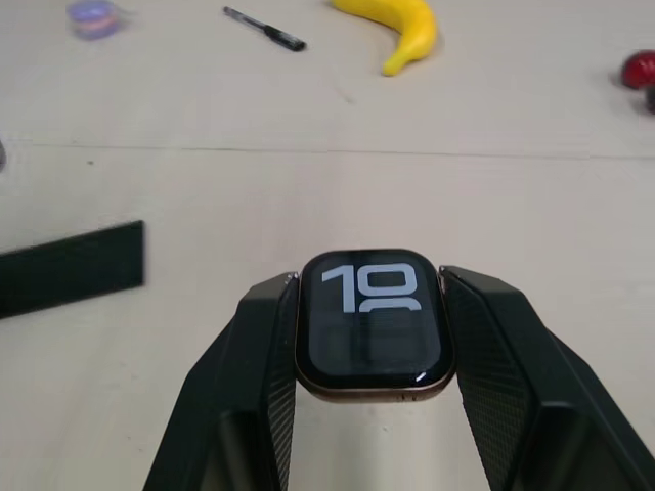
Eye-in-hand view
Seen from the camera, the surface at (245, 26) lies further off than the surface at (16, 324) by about 235 millimetres.
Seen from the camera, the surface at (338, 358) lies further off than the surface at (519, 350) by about 22 millimetres.
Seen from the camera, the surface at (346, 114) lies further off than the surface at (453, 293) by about 245 millimetres.
